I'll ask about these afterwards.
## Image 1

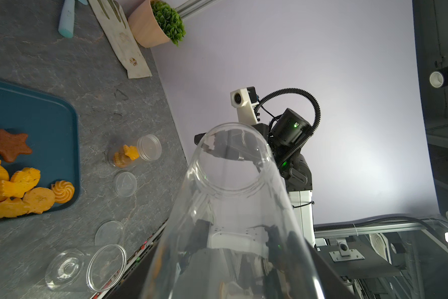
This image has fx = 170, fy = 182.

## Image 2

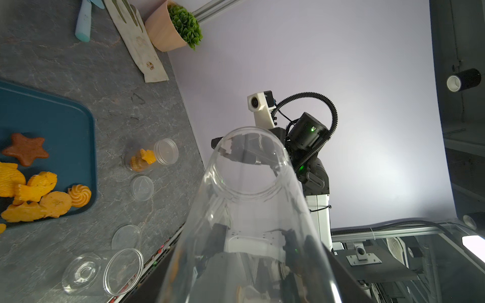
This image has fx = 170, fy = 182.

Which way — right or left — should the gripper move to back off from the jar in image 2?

Right.

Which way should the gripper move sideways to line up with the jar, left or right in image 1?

Left.

